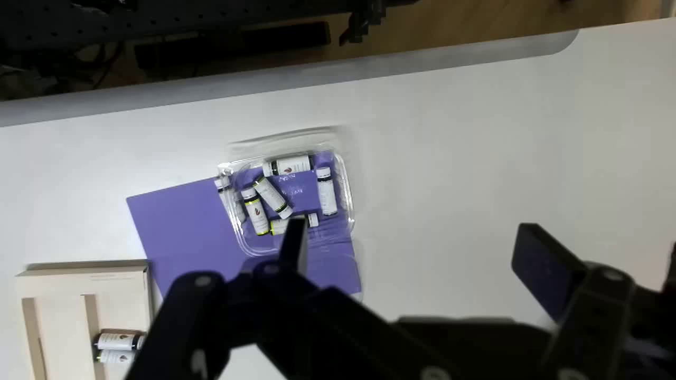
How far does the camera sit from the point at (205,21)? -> Its depth is about 51.7 centimetres.
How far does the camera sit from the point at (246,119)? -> Its depth is about 60.2 centimetres.
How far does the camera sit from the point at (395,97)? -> Its depth is about 63.1 centimetres.
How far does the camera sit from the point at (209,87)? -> Its depth is about 58.6 centimetres.
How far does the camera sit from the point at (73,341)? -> Its depth is about 62.9 centimetres.
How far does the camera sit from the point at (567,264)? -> Its depth is about 12.6 centimetres.
